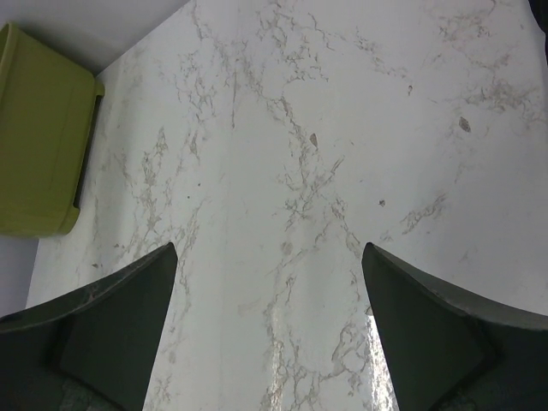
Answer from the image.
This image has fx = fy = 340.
Question: What's nearer the camera in this picture, the point at [493, 204] or the point at [32, 390]?
Answer: the point at [32, 390]

Question: For this image, is the camera closer to the point at [17, 33] or not, when compared with the point at [457, 138]?
Answer: nope

Question: Compared with the point at [300, 263], is the point at [225, 238] closer to the camera?
Answer: nope

Question: Estimate how far from the lens the point at [59, 85] is. No need to be exact.
Answer: 58 cm

